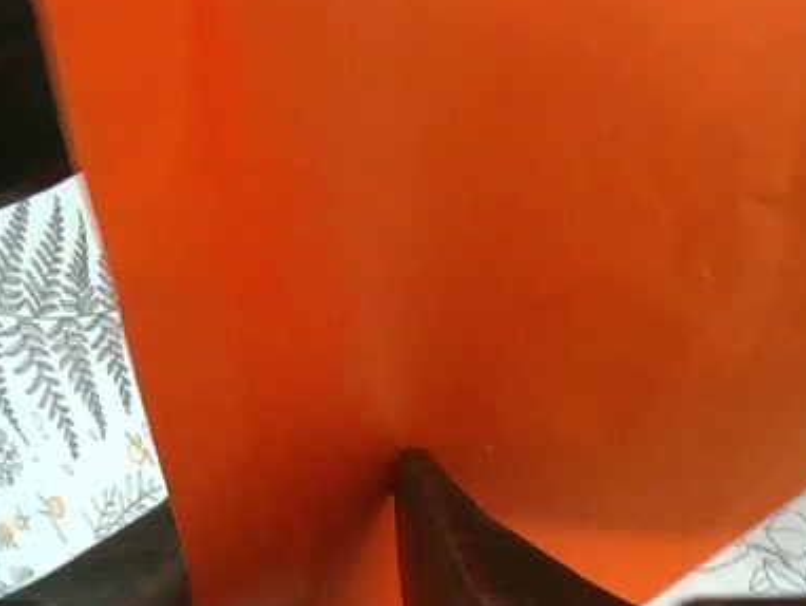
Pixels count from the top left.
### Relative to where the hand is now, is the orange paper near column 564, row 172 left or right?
Right

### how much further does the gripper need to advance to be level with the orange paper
Around 47 mm

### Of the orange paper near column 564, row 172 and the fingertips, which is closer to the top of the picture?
The orange paper near column 564, row 172

